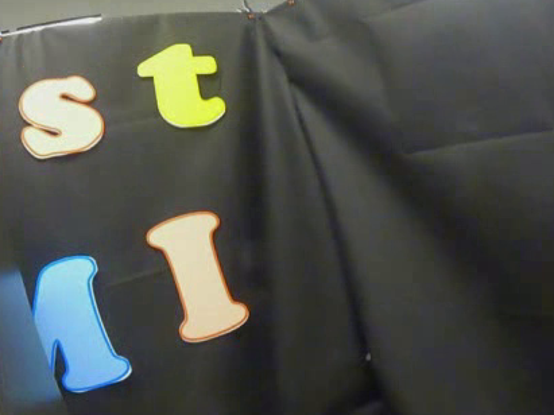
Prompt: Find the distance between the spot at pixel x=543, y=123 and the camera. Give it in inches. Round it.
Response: 25 inches, roughly.

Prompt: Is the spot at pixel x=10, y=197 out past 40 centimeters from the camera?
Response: Yes.

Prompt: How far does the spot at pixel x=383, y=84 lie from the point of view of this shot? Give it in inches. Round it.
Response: The spot at pixel x=383, y=84 sits about 34 inches away.

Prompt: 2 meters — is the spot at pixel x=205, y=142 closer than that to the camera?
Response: Yes.

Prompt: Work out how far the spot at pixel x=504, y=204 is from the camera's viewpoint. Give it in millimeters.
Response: 699 millimeters, roughly.

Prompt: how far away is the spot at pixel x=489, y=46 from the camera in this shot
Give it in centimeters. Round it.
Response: 69 centimeters or so.

